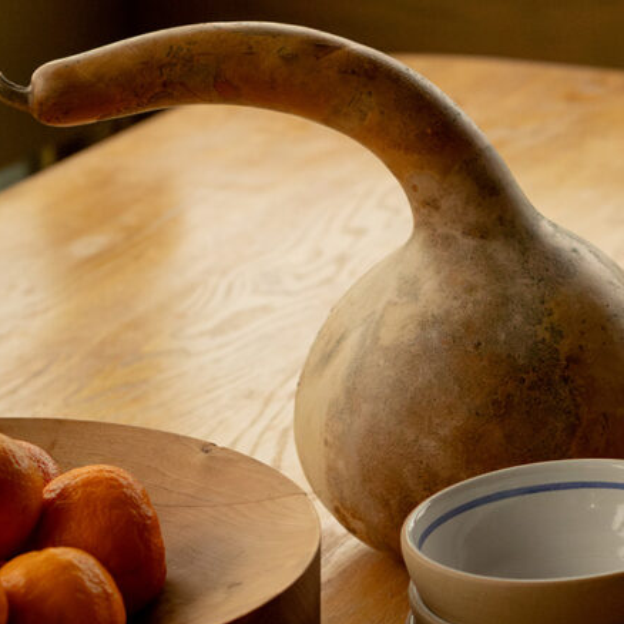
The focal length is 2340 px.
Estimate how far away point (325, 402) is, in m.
1.322
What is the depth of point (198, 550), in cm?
115.6
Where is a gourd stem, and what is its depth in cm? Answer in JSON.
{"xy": [304, 90], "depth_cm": 123.5}
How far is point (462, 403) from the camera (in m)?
1.269
